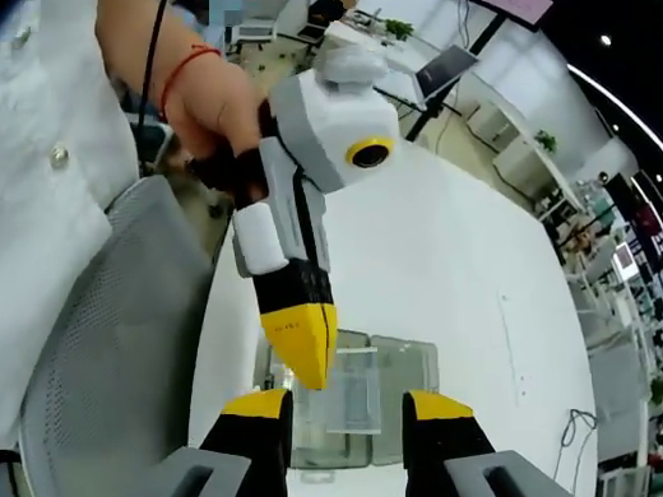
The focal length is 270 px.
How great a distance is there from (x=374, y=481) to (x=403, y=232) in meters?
0.42

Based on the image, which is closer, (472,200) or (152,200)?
(152,200)

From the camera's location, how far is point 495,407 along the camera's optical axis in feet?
1.17

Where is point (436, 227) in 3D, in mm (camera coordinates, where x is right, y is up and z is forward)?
(230, 49, 563)

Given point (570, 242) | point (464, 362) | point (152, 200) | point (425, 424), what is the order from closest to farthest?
point (425, 424)
point (152, 200)
point (464, 362)
point (570, 242)

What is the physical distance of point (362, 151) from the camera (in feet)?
0.48

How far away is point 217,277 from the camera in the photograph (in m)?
0.32

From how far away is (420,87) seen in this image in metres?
0.77

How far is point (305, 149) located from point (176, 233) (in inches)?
7.44

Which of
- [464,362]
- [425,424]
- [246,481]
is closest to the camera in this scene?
[246,481]

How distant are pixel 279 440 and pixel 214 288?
0.925 feet

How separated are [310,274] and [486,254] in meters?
0.61

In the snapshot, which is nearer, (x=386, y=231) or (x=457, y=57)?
(x=386, y=231)

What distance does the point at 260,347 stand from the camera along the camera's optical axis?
29.7 centimetres

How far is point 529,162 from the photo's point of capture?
9.362 ft

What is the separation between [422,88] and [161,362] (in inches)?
37.72

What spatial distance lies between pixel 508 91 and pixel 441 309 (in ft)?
17.01

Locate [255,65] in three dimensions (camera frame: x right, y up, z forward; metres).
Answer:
(-0.811, 1.926, 2.278)

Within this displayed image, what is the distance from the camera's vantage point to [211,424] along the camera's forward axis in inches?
8.81

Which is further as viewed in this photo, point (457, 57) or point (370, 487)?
point (457, 57)

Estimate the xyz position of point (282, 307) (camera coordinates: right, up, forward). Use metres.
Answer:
(-0.023, -0.027, 0.123)

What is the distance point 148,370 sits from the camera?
205mm

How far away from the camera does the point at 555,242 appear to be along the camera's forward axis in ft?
9.32
